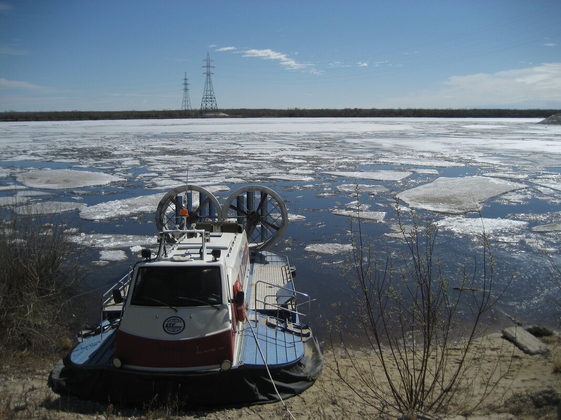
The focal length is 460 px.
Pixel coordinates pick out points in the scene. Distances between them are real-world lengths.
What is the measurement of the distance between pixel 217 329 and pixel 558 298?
22.0 feet

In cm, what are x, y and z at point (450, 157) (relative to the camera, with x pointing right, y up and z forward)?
(912, 284, 2453)

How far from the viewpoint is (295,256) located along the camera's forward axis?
34.4 ft

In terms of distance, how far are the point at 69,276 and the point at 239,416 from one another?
530cm

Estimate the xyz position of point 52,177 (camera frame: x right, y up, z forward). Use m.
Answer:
(-9.08, 1.30, 18.25)

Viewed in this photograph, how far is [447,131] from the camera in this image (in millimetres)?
42469

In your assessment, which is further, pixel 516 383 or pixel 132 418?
pixel 516 383

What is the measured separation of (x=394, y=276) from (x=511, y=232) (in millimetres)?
4779

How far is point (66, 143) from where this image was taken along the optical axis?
104ft

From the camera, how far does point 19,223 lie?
380 inches

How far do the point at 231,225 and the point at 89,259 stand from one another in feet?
14.5

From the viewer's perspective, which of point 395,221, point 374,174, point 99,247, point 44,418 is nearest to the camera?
point 44,418

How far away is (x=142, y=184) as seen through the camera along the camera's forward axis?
17.6m

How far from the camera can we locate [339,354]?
687 cm

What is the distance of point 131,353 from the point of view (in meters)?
4.94

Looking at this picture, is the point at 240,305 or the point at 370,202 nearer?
the point at 240,305

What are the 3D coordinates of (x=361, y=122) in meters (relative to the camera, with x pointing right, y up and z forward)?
(10.56, 11.34, 59.66)

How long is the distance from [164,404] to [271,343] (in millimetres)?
1562

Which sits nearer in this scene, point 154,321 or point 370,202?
point 154,321

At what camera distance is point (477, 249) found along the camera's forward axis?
10.5 metres

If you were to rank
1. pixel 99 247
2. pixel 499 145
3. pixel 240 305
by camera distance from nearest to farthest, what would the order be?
pixel 240 305 → pixel 99 247 → pixel 499 145

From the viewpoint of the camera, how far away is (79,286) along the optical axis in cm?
866

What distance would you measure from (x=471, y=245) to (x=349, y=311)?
438 cm
